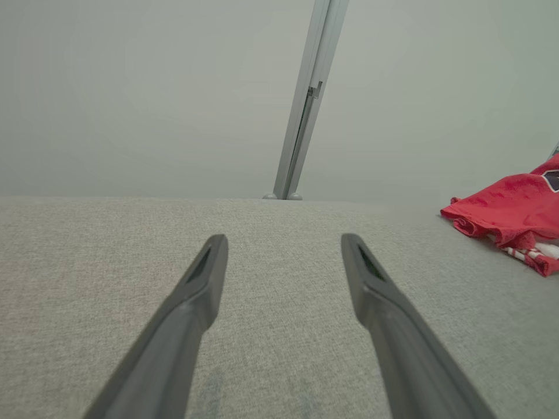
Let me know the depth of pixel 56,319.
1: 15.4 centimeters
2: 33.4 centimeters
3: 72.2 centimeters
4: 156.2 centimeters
1
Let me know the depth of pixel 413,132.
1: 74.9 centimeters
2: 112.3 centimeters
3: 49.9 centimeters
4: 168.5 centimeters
1
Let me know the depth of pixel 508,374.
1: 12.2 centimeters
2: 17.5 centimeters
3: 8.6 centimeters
2
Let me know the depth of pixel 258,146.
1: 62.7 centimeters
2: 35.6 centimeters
1
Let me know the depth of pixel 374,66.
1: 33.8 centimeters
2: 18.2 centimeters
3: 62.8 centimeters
3
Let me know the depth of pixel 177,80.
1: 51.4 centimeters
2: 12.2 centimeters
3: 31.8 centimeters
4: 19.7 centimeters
1
